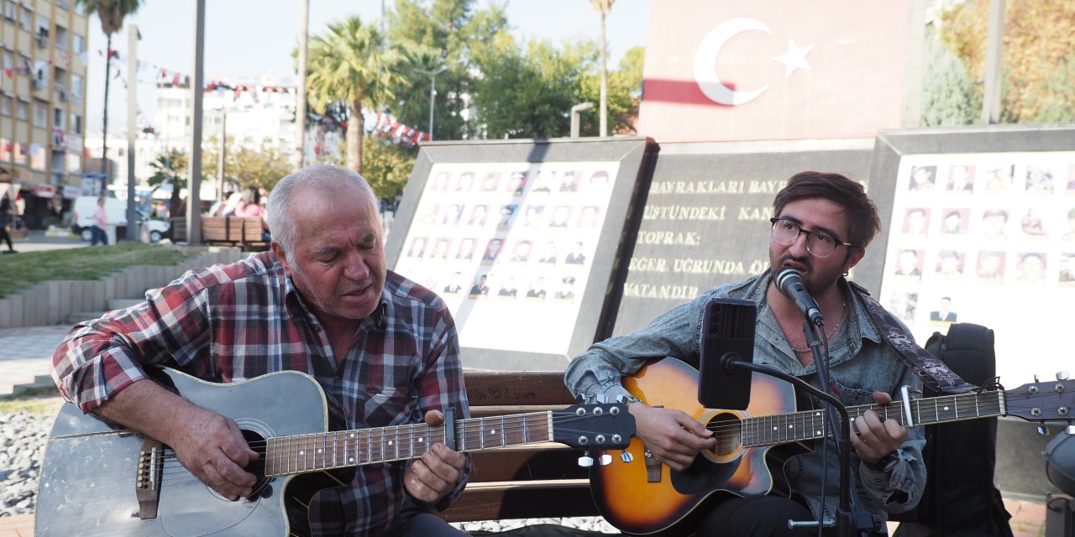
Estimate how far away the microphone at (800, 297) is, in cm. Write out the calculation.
Opposite edges: (776, 273), (823, 323)
True size parallel to the image plane: about 20.2 cm
Size in the image = sqrt((823 - 776)^2 + (323 - 273)^2) = 69 px
Focal length: about 880 px
Distance = focal length * true size / size in the image = 880 * 20.2 / 69 = 257.6 cm
